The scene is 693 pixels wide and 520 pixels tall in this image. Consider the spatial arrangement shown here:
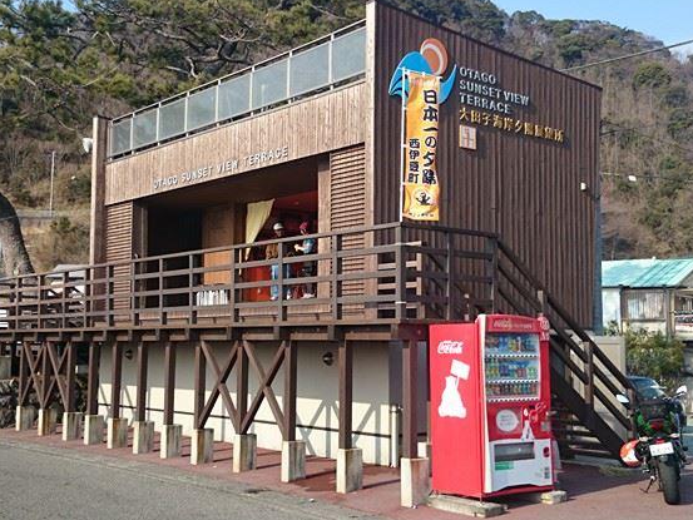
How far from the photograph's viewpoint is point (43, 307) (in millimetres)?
19248

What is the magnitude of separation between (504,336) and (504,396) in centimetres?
68

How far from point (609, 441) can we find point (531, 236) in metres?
4.45

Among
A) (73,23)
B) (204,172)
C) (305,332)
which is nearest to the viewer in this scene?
(305,332)

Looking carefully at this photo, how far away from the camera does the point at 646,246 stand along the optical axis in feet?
204

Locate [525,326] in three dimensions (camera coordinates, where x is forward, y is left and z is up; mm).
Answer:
(10538, -2093, -776)

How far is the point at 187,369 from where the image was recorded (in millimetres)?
17584

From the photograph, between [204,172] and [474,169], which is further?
[204,172]

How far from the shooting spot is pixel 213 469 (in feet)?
43.9

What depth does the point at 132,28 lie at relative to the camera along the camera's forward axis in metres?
30.0

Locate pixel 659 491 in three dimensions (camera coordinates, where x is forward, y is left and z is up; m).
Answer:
(11.18, -3.88, -2.87)

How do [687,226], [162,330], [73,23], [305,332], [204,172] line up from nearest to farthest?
1. [305,332]
2. [162,330]
3. [204,172]
4. [73,23]
5. [687,226]

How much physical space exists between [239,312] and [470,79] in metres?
5.42

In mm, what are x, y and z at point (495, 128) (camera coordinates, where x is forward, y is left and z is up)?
(15264, -2519, 2223)

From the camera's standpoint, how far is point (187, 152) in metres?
18.3

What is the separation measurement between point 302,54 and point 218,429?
279 inches

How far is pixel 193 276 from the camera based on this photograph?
14610mm

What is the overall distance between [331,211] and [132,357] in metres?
7.31

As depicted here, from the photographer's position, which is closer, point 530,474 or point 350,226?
point 530,474

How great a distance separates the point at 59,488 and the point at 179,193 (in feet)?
29.3

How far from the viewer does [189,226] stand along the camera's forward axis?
20.8 m

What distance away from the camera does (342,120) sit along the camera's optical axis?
14288mm

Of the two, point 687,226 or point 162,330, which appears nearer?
point 162,330
